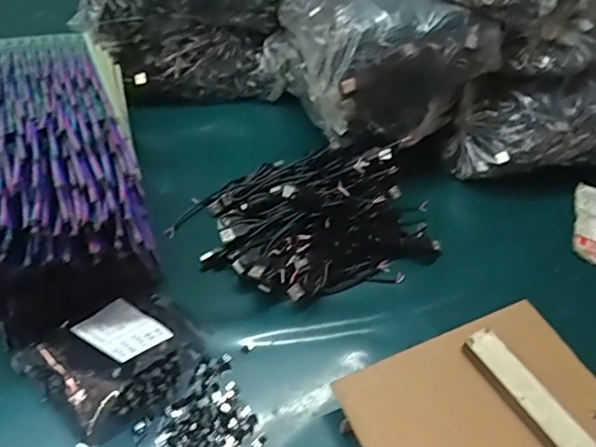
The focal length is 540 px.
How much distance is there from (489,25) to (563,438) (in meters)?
0.389

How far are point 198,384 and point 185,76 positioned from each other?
0.391m

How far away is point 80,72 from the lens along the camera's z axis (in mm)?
514

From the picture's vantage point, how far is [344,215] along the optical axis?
557 millimetres

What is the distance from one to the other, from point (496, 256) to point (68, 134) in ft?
1.409

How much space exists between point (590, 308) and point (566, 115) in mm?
214

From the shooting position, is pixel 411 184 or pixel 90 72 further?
pixel 411 184

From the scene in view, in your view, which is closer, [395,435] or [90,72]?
[395,435]

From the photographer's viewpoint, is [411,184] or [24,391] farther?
[411,184]

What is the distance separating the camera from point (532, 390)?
0.420 metres

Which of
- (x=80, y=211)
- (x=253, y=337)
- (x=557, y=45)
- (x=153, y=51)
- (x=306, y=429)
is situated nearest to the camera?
(x=80, y=211)

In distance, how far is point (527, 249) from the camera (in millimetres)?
577

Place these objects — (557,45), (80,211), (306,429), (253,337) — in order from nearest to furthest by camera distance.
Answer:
(80,211), (306,429), (253,337), (557,45)

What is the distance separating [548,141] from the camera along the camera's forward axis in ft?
1.992

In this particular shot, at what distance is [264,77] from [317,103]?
0.522 feet

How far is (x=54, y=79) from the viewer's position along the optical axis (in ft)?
1.639

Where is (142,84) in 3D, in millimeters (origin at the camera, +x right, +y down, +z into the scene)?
(-192, -172, 664)

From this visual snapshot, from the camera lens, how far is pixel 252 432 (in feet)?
1.427

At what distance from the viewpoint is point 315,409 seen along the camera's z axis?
0.449 metres

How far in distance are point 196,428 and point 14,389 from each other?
15.5 cm

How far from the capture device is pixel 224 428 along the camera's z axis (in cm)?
43.3

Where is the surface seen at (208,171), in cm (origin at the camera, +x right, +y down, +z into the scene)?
(-14.2, -8.2, 85.5)

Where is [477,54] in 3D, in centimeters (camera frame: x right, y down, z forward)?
(18.6, -17.5, 55.4)
